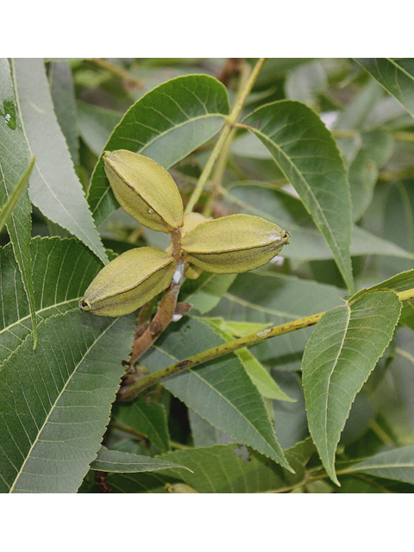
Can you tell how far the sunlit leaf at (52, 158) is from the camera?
Its depth is about 30.0 cm.
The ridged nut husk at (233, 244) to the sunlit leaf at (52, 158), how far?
I get 9.1 cm.
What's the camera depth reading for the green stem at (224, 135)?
32.2 cm from the camera.
